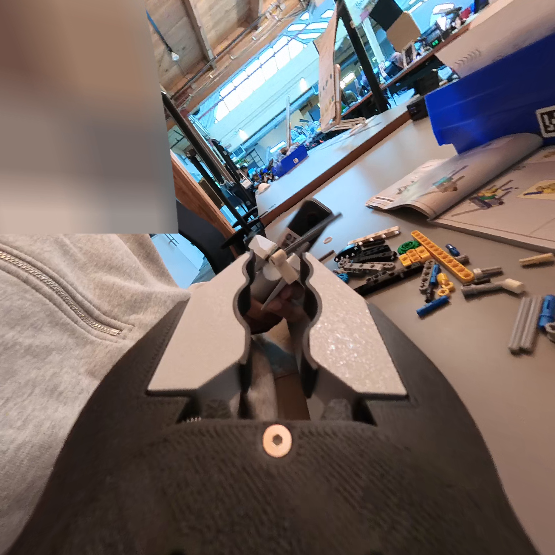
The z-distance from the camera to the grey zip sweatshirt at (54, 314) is 6.6 inches.
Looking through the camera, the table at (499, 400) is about 4.8 inches away.
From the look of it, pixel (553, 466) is 3.8 inches from the camera.
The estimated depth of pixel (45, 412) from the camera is 5.2 inches.
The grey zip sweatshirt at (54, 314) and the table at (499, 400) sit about 10.7 inches from each other.
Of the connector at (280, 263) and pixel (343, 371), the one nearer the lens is pixel (343, 371).
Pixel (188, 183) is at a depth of 72.8 inches.
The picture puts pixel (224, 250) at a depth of 56.1 inches.
